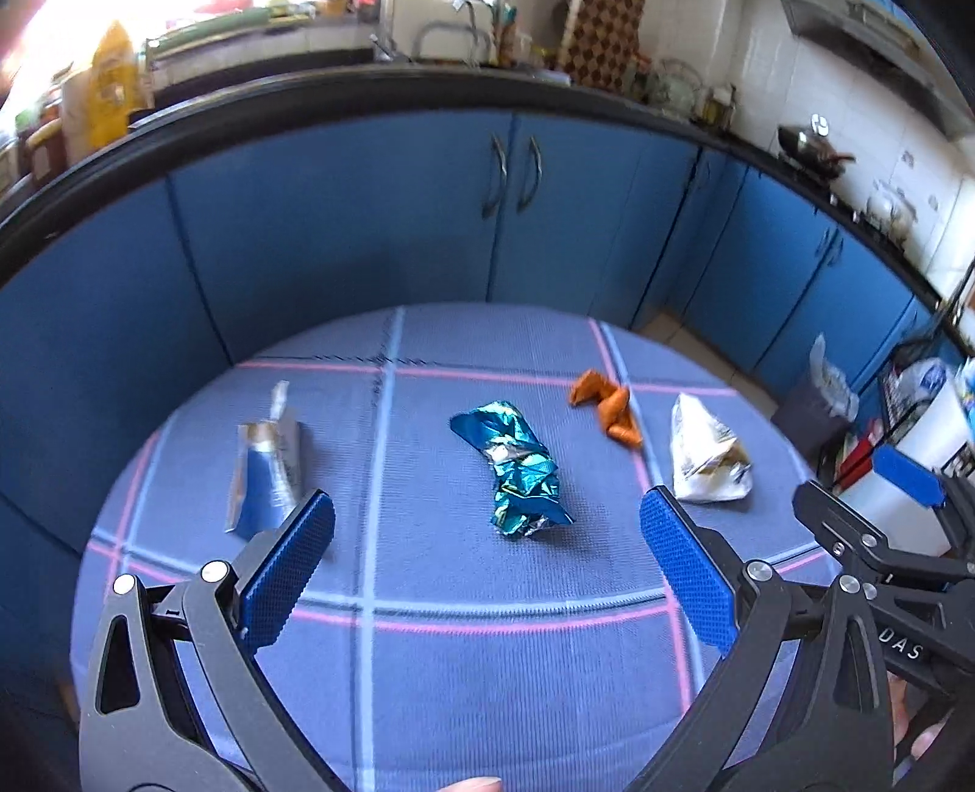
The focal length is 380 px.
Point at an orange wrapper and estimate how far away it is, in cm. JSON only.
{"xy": [609, 404], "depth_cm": 23.1}
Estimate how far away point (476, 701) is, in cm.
12.9
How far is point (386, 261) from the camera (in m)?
0.386
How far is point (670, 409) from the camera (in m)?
0.258
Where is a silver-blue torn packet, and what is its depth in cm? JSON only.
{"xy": [267, 469], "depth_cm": 16.9}
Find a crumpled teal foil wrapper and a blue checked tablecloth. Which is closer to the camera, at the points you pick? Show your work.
Crumpled teal foil wrapper: pixel (518, 469), depth ≈ 18.2 cm
Blue checked tablecloth: pixel (487, 670), depth ≈ 14.0 cm
Comparison: 14.0 < 18.2
Answer: blue checked tablecloth
